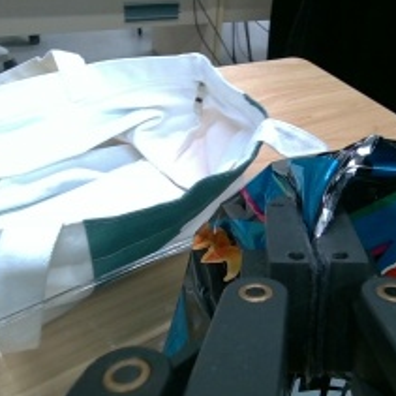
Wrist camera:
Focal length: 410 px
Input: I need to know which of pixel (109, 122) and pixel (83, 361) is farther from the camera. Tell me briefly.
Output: I think pixel (109, 122).
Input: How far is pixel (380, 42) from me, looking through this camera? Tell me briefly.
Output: Pixel (380, 42) sits about 138.2 cm away.
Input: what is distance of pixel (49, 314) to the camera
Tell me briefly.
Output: About 22.3 cm from the camera.
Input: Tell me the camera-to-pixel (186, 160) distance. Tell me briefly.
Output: Approximately 41.3 cm.
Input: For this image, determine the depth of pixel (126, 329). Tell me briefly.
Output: Somewhere near 29.0 cm.
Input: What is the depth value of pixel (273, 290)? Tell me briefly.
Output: 7.0 cm or so.
